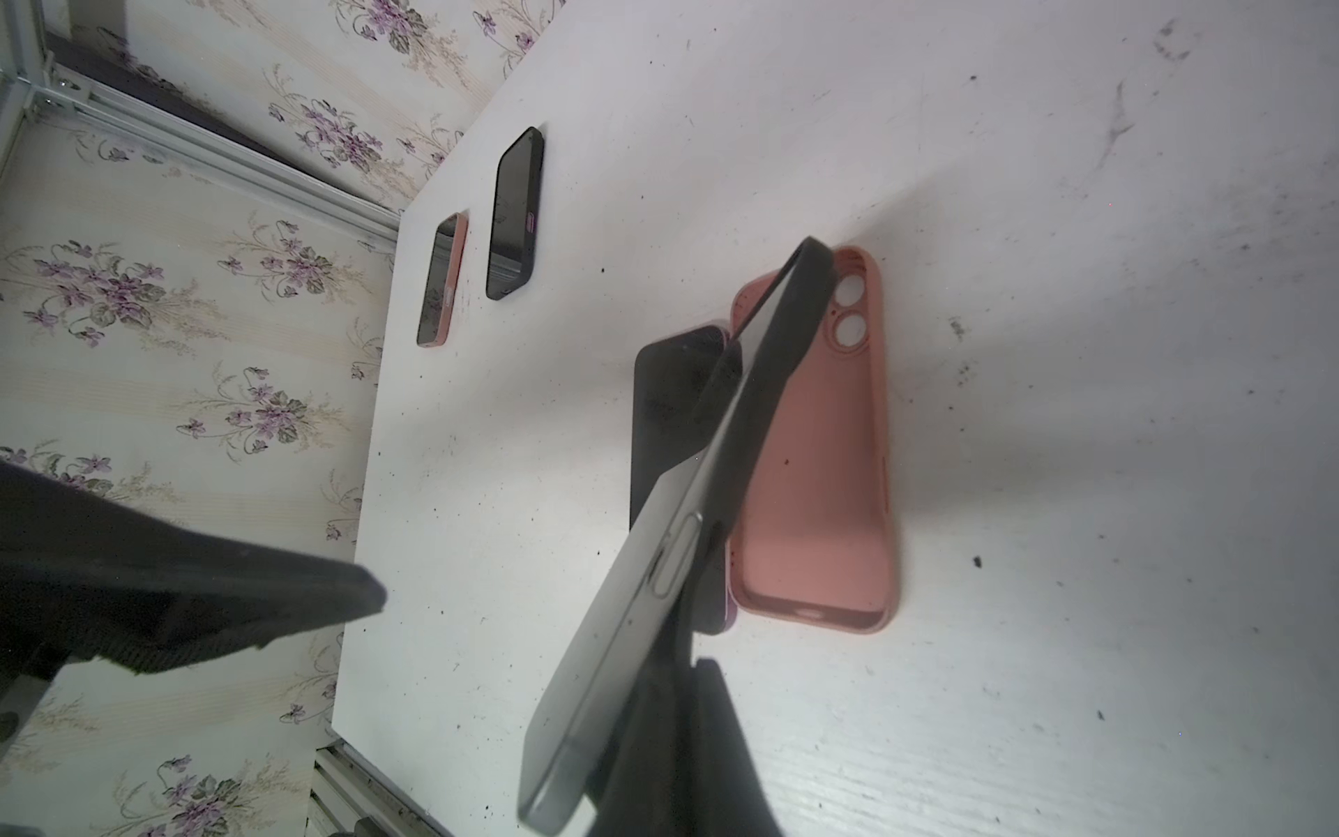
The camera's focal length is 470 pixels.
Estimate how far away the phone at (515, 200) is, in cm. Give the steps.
Actual size ≈ 15.6 cm
Opposite edges: (507, 293), (522, 133)
Size in the image = √((522 − 507)² + (293 − 133)²) = 161 px
Depth = focal length × actual size / size in the image = 470 × 15.6 / 161 = 45.5 cm
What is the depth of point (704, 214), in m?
0.286
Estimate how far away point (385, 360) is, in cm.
69.8
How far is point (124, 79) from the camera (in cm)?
59.9
